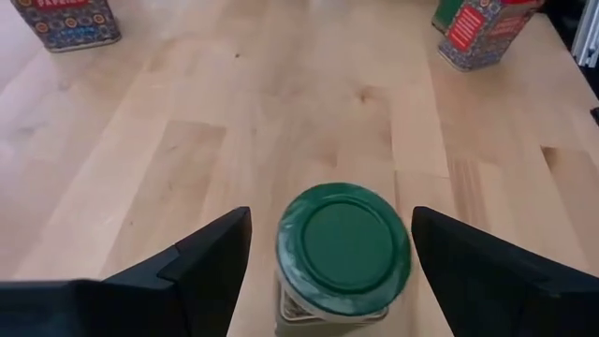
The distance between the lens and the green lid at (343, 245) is 4 inches.
